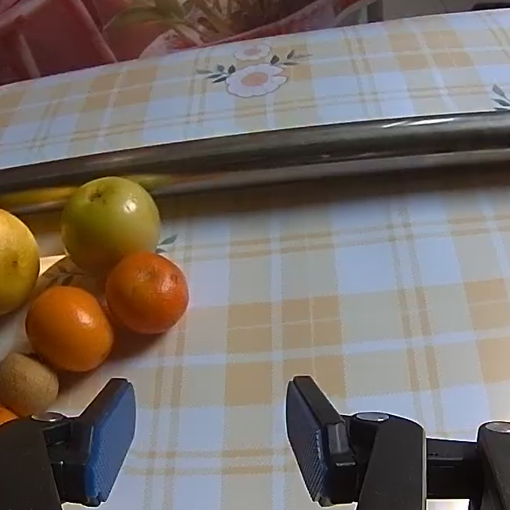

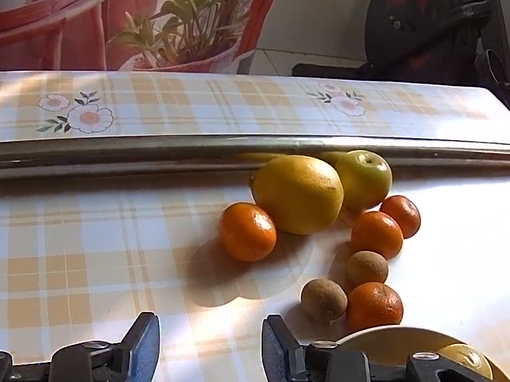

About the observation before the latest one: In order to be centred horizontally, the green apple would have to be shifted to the right.
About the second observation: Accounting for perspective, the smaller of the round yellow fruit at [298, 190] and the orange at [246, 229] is the orange.
